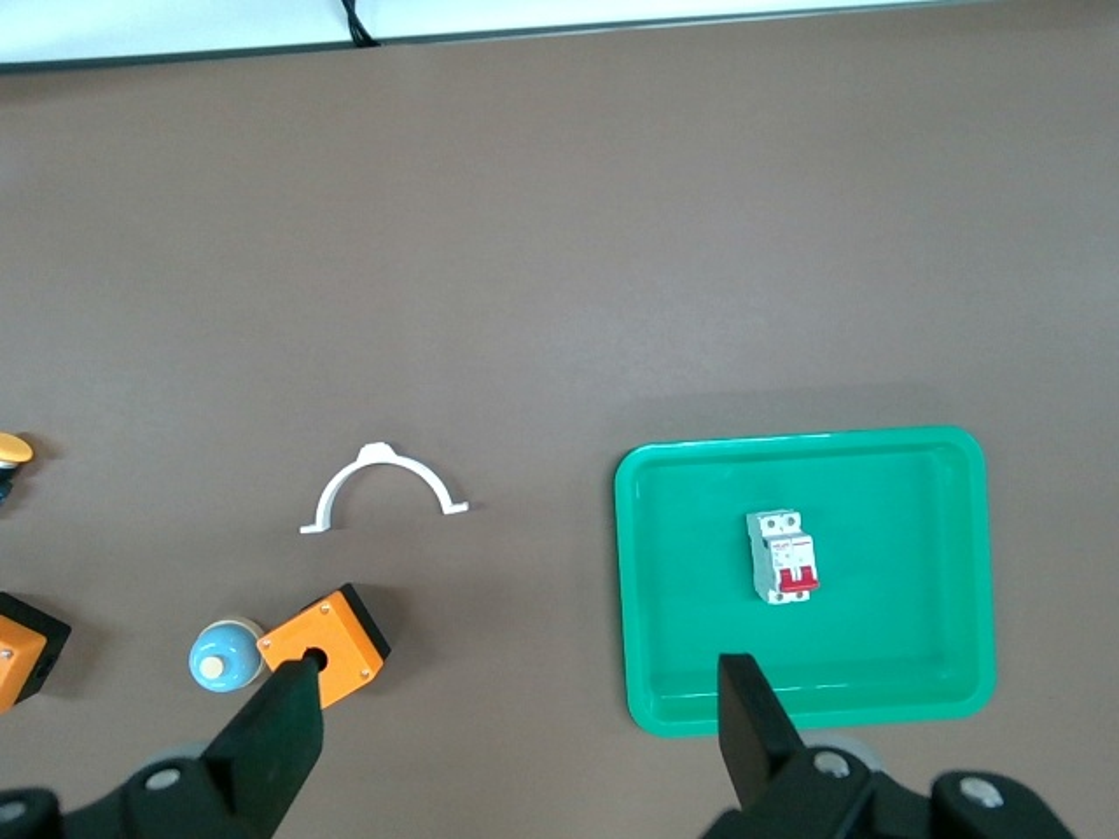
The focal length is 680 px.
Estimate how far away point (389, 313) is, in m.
0.621
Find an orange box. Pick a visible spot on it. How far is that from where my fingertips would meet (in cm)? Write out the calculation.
Where the fingertips would meet: pixel (519, 668), depth ≈ 16.4 cm
Orange box: pixel (336, 630), depth ≈ 55.9 cm
Ahead = object depth - fingertip depth = 55.9 - 16.4 = 39.5 cm
Right of the fingertips ≈ -17.8 cm
Down from the fingertips ≈ 11.3 cm
Total distance = √(ahead² + right² + down²) = √(39.5² + (-17.8)² + 11.3²) = 44.8 cm
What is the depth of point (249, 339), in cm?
62.0
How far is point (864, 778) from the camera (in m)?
0.101
